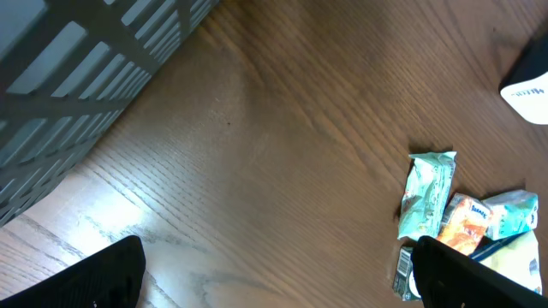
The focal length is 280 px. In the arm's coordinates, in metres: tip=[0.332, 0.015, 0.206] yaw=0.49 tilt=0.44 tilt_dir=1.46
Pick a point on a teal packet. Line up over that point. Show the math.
Teal packet: at (432, 171)
Spot straight below the gripper: (224, 166)
Offset right in the image ≈ 0.242 m
Offset up in the image ≈ -0.008 m
Image right, in the arm's axes = (cos(yaw), sin(yaw)) = (cos(0.49), sin(0.49)) = (0.882, 0.471)
Image up, in the arm's axes = (-sin(yaw), cos(yaw)) = (-0.471, 0.882)
Move = offset right × image right + offset up × image up = 0.242 × (0.882, 0.471) + (-0.008) × (-0.471, 0.882) = (0.217, 0.107) m
Target = tip + move = (0.332, 0.015) + (0.217, 0.107) = (0.549, 0.122) m
Distance to move = √(0.217² + 0.107²) = 0.242 m
Lined up already (within 0.02 m)? 0.242 ≥ 0.02, so no
